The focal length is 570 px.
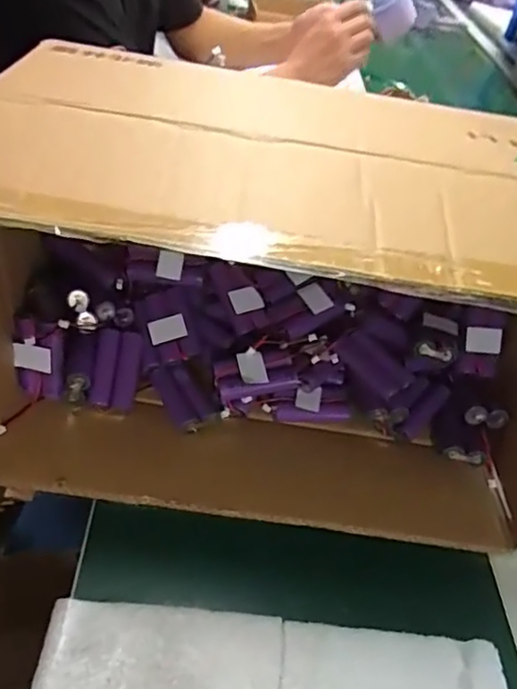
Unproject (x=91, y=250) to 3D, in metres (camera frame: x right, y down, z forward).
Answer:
(-0.144, -0.073, 0.500)

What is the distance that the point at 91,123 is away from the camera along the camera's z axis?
1.149 ft

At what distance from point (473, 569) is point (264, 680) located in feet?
0.591

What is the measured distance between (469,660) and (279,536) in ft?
0.474

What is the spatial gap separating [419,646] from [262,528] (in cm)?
12.8

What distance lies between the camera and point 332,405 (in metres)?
0.495

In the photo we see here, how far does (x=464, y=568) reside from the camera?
0.398m

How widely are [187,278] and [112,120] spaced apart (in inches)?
6.72

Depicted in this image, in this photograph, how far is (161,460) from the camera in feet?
1.408

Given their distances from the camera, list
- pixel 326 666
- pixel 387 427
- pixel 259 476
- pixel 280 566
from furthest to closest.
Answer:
pixel 387 427, pixel 259 476, pixel 280 566, pixel 326 666

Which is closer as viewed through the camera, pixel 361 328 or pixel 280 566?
pixel 280 566

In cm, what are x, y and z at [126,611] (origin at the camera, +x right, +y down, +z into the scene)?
(-8.3, 16.9, 32.9)

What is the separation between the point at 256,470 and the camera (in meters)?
0.433

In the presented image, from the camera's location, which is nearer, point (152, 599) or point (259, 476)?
point (152, 599)

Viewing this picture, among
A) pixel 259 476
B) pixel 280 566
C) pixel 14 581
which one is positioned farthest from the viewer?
pixel 14 581

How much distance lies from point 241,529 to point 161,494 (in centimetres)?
6.4

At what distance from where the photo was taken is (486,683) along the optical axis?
1.076 ft

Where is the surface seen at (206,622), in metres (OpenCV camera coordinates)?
(-0.033, 0.176, 0.329)

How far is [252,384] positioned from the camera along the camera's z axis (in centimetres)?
45.8

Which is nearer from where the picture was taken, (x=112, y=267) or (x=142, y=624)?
(x=142, y=624)

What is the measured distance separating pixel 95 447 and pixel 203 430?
86 mm

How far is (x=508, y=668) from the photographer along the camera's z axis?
1.112 ft

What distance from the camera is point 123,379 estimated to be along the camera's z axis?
46.3 centimetres
